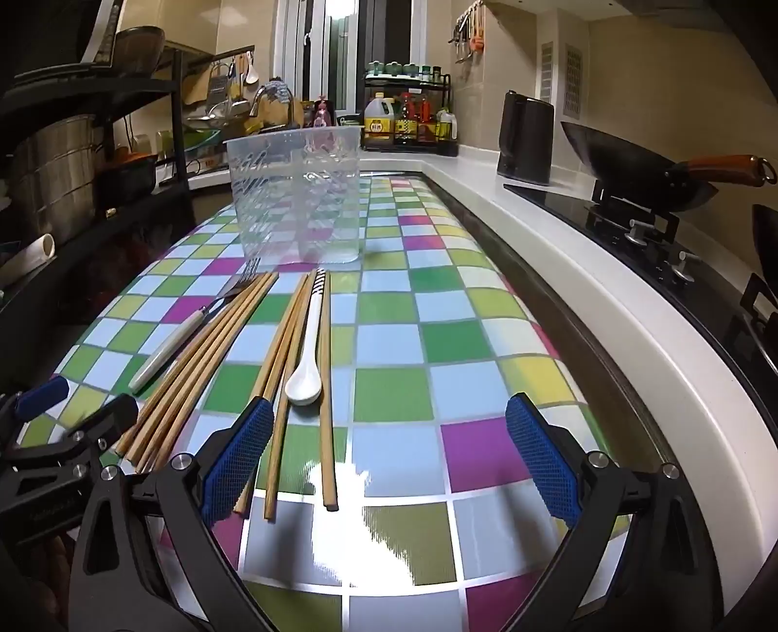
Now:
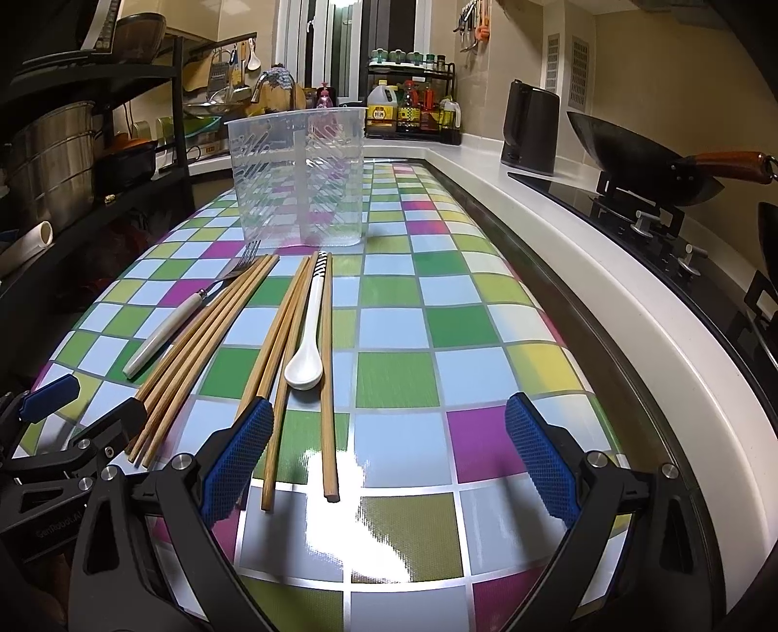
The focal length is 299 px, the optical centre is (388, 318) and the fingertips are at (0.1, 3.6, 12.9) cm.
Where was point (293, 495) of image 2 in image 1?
[299, 505]
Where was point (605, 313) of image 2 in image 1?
[598, 325]
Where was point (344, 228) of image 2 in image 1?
[342, 245]
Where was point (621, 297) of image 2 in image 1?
[612, 309]
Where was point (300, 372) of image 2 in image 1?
[300, 388]
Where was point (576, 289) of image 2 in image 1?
[570, 301]
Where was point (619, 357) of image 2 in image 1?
[612, 368]
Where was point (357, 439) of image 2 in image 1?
[355, 452]
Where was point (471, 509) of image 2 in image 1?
[468, 517]
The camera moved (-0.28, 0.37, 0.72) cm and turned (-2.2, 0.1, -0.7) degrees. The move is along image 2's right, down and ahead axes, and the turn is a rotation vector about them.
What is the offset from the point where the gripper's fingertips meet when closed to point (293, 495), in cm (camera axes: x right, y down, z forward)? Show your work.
Same point in image 1: (299, 505)
Lens distortion: too large to triangulate
Depth: about 11.8 cm
Right of the camera: about -4.5 cm
Down from the camera: about 8.3 cm
Offset = (right, down, depth) - fingertips = (-4.5, 8.3, 11.8) - (0.1, 3.6, 12.9) = (-4.6, 4.7, -1.1) cm
Between the fingers? no
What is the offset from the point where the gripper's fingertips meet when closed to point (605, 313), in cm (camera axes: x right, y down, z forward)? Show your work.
Same point in image 1: (598, 325)
Lens distortion: too large to triangulate
Depth: about 19.4 cm
Right of the camera: about 17.4 cm
Down from the camera: about -0.4 cm
Offset = (right, down, depth) - fingertips = (17.4, -0.4, 19.4) - (0.1, 3.6, 12.9) = (17.3, -4.0, 6.5) cm
Between the fingers? no
